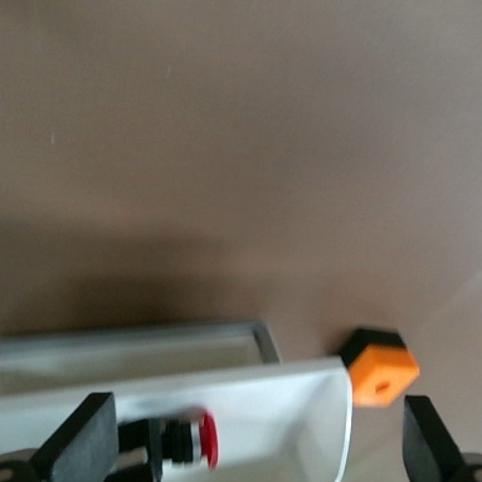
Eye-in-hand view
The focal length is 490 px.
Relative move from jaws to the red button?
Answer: Left 4.8 centimetres / down 9.8 centimetres / forward 17.6 centimetres
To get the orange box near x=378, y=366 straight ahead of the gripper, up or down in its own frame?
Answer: Down
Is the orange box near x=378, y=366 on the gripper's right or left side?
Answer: Right
